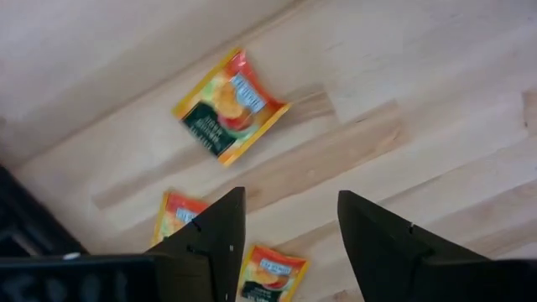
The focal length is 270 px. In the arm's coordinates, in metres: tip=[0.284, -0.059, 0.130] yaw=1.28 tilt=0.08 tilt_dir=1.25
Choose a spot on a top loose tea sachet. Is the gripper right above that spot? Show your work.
Top loose tea sachet: at (231, 104)
Where the gripper would land: (271, 127)
Error right in the picture ≈ -0.031 m
Error up in the picture ≈ 0.018 m
Picture right, in the arm's axes = (cos(yaw), sin(yaw)) = (cos(1.28), sin(1.28)) = (0.287, 0.958)
Picture up, in the arm's axes = (-sin(yaw), cos(yaw)) = (-0.958, 0.287)
Move = error right × picture right + error up × picture up = -0.031 × (0.287, 0.958) + 0.018 × (-0.958, 0.287) = (-0.026, -0.025) m
Target = tip + move = (0.284, -0.059) + (-0.026, -0.025) = (0.258, -0.084) m
Distance to move = √((-0.026)² + (-0.025)²) = 0.036 m
Lined up (within 0.02 m)? 0.036 ≥ 0.02, so no
